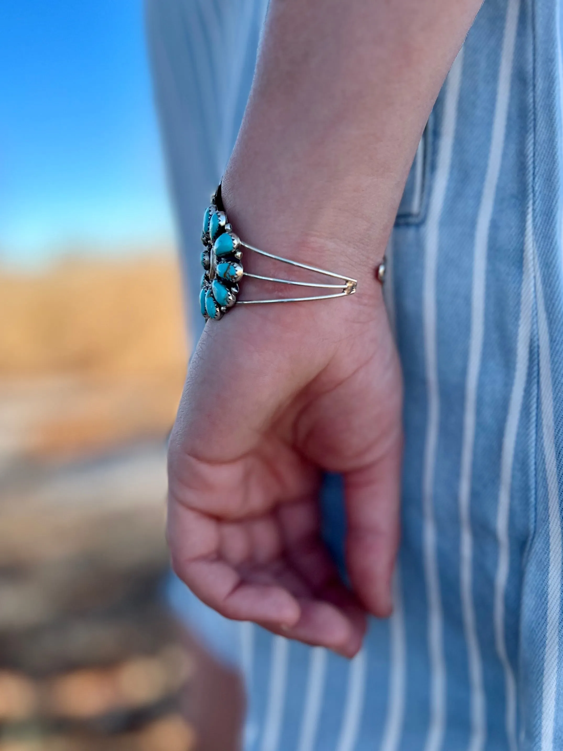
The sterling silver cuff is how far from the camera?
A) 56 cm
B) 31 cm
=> B
